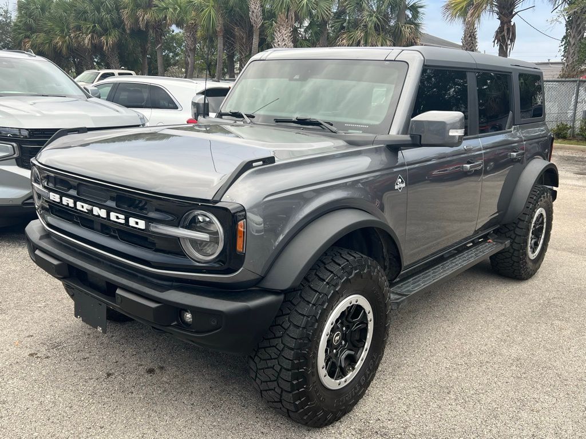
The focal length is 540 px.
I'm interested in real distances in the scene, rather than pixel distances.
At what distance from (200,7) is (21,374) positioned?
2413cm

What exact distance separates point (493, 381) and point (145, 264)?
2.16 metres

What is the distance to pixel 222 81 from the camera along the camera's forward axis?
1098 centimetres

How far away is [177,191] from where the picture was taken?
2.34 m

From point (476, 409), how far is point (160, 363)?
6.04ft

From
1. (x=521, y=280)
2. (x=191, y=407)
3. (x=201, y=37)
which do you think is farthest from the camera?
(x=201, y=37)

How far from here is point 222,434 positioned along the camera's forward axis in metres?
2.65

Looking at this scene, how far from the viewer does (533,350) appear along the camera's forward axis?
3658mm

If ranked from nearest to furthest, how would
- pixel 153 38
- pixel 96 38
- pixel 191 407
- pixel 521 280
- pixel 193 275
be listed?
pixel 193 275 < pixel 191 407 < pixel 521 280 < pixel 96 38 < pixel 153 38

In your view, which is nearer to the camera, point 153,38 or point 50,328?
point 50,328

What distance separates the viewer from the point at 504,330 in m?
3.96

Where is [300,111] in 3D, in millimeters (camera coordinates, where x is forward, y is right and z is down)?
(3619, 48, -721)

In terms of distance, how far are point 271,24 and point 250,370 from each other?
82.6ft

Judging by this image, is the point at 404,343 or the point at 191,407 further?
the point at 404,343

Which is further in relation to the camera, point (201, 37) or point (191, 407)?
point (201, 37)

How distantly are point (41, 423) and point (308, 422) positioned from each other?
1.32 meters

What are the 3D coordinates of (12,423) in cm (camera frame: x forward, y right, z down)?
(265, -138, 100)

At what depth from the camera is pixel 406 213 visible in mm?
3266

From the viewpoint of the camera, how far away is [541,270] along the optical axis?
539cm

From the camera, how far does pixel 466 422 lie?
9.26ft

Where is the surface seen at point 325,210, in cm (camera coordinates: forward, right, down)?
(265, 16, -4)

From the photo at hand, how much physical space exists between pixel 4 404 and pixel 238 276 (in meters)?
1.52

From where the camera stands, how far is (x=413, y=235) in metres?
3.39
